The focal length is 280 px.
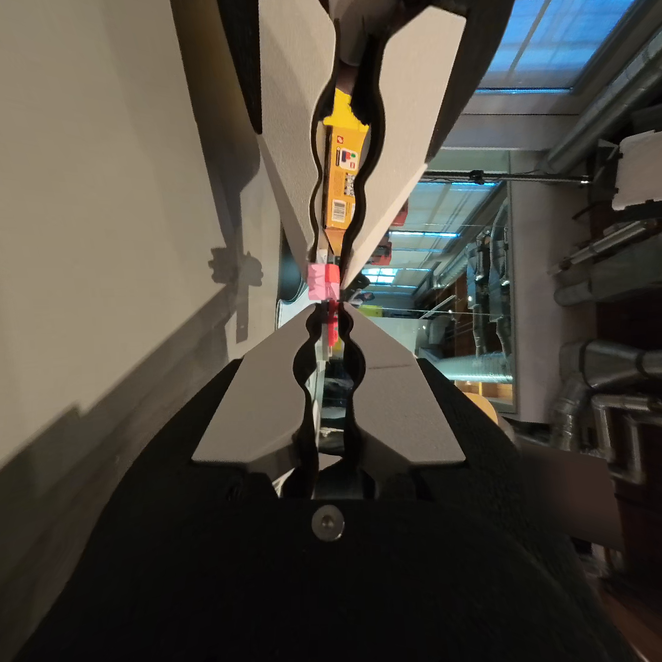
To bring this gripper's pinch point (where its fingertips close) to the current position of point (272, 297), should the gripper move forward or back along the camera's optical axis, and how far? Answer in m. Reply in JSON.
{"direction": "forward", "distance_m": 0.065}

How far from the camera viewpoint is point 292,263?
249 millimetres

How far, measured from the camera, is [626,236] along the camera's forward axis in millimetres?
2062

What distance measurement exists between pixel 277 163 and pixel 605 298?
3104 mm

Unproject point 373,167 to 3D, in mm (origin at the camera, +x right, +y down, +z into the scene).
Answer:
(17, -64, 108)

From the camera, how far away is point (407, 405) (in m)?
0.078

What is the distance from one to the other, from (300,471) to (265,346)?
0.229 metres

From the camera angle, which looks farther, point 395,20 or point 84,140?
point 395,20

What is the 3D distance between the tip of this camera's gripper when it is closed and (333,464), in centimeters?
51.7

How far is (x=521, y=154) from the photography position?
3083 millimetres

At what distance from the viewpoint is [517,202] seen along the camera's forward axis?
9.953 ft

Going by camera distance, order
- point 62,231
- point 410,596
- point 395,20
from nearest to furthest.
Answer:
point 410,596, point 62,231, point 395,20

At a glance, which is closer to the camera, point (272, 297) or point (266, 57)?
point (266, 57)

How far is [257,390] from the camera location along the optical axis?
83 millimetres

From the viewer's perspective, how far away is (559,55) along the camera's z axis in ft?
8.266

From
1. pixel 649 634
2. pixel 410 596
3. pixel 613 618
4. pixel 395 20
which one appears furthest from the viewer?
pixel 613 618

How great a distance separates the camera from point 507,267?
3.590 meters

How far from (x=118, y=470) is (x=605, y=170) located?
1.250 metres

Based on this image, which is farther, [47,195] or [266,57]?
[266,57]

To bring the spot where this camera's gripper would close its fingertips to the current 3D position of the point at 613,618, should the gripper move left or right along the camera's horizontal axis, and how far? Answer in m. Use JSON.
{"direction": "right", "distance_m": 2.149}

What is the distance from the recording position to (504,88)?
2.829 m

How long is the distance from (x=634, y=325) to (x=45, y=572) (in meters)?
3.852

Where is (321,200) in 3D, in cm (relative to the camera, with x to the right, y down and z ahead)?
(-1.4, -19.7, 41.9)

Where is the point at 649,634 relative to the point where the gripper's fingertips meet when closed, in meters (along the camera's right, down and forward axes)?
(2.159, 2.071, 1.732)

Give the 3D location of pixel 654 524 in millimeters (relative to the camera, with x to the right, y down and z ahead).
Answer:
(2589, 1545, 2220)

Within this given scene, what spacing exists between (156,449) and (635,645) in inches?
141.85

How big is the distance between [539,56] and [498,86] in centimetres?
34.7
